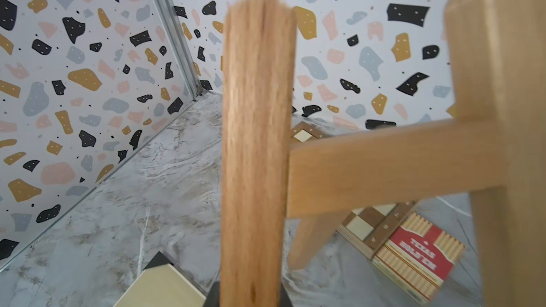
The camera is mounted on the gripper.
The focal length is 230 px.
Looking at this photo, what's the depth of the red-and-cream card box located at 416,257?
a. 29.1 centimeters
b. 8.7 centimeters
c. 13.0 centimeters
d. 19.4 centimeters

a

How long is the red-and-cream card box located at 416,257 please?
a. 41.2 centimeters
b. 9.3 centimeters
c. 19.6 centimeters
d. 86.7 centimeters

b

